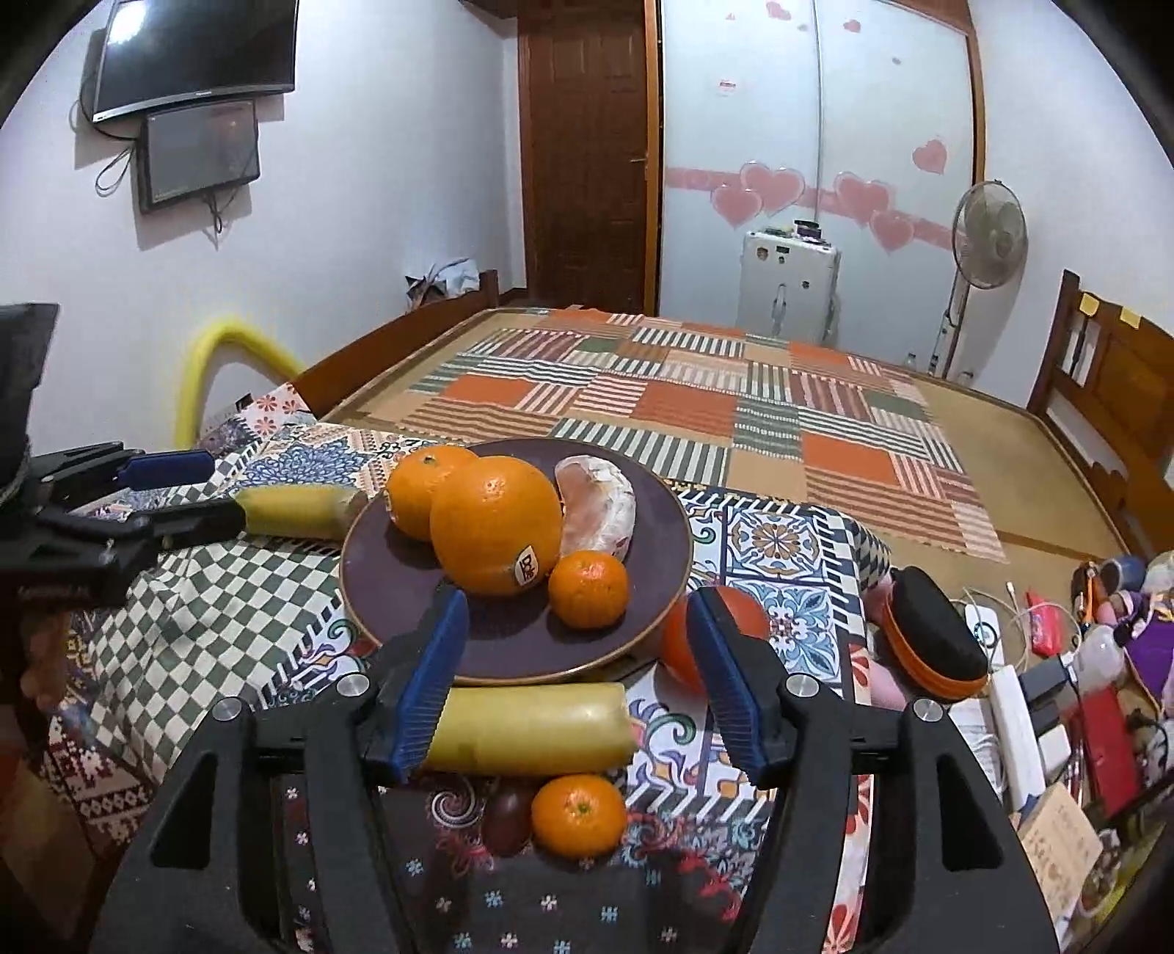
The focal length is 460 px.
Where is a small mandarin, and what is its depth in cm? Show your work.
Position in the image: (588, 591)
Endpoints: (547, 590), (630, 590)
Size in pixels = 630 - 547 = 83 px
True size: about 3.7 cm
Distance from the camera = focal length * true size / size in pixels = 460 * 3.7 / 83 = 20.5 cm
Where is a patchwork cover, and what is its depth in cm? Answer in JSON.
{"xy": [698, 396], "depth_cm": 83.6}
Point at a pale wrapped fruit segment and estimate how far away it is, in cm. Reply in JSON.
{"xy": [599, 505], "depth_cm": 25.1}
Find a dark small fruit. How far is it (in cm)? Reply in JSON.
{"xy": [507, 812], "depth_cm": 13.3}
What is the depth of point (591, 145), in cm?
208.0
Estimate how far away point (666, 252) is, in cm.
184.0
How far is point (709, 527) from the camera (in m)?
0.280
